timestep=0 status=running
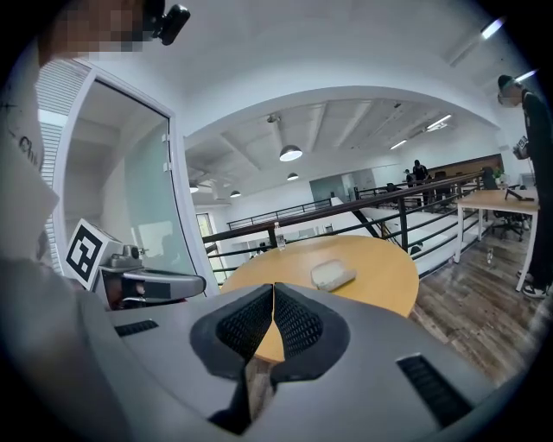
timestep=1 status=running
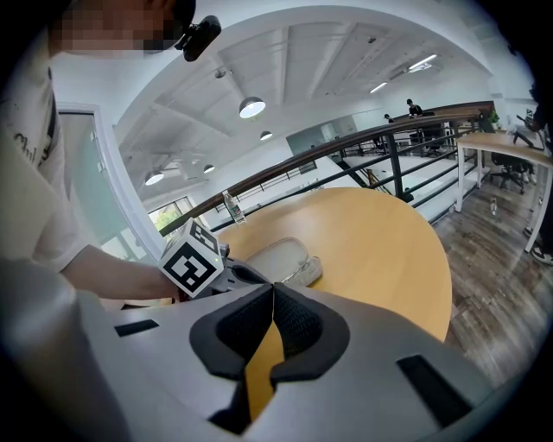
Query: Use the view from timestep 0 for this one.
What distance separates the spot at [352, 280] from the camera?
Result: around 44.5 centimetres
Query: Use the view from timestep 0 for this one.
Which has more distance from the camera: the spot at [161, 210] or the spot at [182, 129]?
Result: the spot at [182, 129]
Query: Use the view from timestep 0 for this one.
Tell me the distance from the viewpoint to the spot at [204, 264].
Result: around 112.6 centimetres
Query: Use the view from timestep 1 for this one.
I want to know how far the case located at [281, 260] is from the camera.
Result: around 29.6 centimetres
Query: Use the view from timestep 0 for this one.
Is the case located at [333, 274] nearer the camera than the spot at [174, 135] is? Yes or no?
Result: yes
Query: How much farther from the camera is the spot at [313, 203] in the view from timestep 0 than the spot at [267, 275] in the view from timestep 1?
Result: 597.8 centimetres
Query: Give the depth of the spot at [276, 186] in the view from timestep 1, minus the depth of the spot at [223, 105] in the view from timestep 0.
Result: 470.7 centimetres
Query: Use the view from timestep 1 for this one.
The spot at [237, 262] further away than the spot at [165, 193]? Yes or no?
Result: no
